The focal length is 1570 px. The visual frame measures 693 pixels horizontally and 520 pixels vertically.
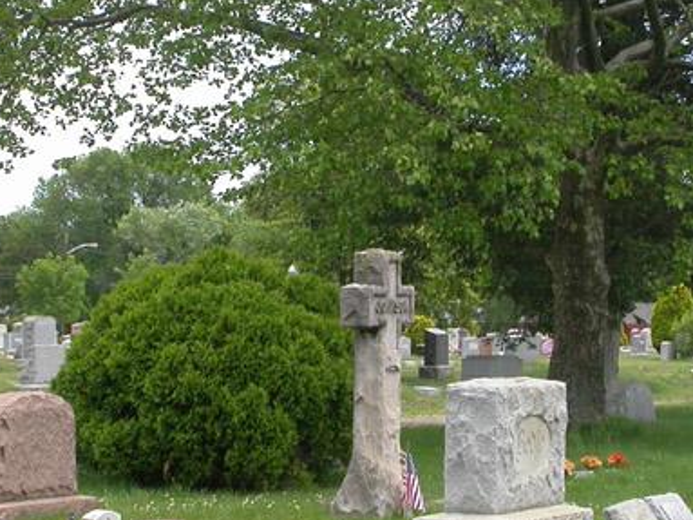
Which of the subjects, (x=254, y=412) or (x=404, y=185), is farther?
(x=404, y=185)

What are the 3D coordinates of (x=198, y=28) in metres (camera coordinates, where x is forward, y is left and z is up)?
(20.51, 1.93, 3.02)

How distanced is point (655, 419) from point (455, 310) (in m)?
32.4

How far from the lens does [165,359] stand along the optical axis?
54.3 feet

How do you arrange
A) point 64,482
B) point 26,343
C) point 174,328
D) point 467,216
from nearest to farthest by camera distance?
point 64,482 < point 174,328 < point 467,216 < point 26,343

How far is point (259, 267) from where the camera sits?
59.7ft

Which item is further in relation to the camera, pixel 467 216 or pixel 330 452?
pixel 467 216

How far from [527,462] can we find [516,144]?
8.12 metres

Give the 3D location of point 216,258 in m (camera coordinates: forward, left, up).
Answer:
(18.19, 1.51, 0.02)

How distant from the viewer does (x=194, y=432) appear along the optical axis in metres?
16.3

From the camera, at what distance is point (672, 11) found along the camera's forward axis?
24.5 meters

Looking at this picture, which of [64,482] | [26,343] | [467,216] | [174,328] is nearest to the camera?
[64,482]

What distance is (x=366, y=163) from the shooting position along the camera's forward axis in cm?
2011

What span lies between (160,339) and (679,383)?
91.2ft

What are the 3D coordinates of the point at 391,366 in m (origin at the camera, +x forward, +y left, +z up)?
(14.40, -0.42, -0.98)

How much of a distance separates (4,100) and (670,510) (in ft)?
40.6

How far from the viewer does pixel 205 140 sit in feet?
69.0

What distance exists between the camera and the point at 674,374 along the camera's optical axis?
46113 mm

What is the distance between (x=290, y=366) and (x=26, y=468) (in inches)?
147

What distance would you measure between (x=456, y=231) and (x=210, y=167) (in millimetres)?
3476

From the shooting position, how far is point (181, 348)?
1658 centimetres

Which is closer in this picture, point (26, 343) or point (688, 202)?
point (688, 202)

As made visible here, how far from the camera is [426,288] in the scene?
42055 mm
